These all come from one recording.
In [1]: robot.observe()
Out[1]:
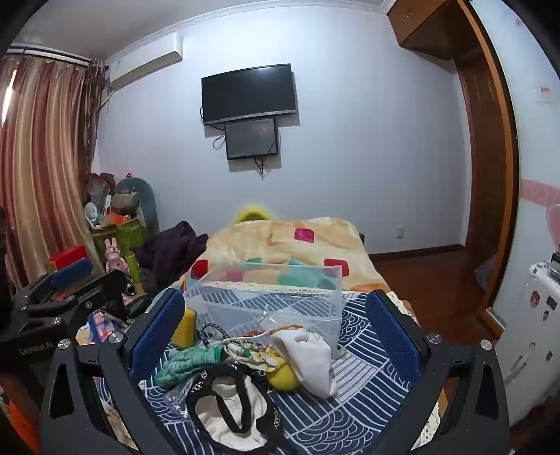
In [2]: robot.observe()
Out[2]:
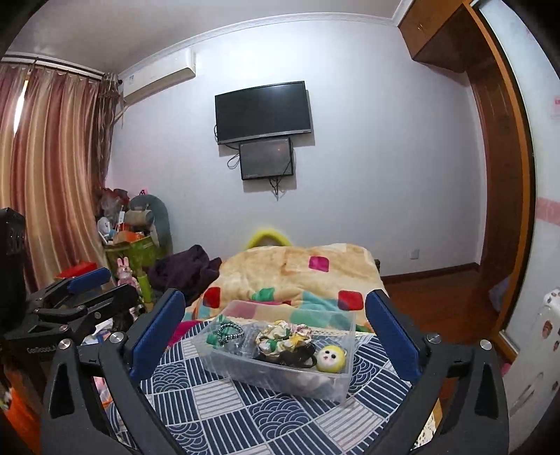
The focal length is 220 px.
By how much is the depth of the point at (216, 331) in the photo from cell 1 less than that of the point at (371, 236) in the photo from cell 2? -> 1.29 m
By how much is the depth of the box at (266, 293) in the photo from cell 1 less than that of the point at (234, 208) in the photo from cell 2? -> 1.26 m
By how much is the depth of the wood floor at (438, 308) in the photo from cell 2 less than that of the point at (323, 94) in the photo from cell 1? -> 0.22 m
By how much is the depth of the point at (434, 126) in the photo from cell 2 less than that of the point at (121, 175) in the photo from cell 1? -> 0.39 m
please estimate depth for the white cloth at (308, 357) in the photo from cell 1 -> 0.21 m
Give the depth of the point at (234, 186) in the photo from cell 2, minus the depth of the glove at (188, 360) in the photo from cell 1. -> 1.44 m
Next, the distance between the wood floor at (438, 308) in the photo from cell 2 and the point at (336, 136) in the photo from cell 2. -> 1.51 m
